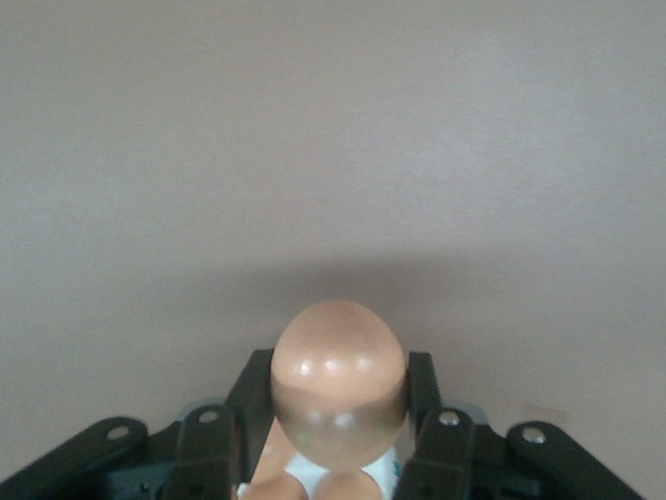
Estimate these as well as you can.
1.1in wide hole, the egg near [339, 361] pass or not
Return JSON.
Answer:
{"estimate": false}
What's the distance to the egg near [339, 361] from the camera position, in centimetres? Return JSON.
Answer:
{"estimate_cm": 13.2}
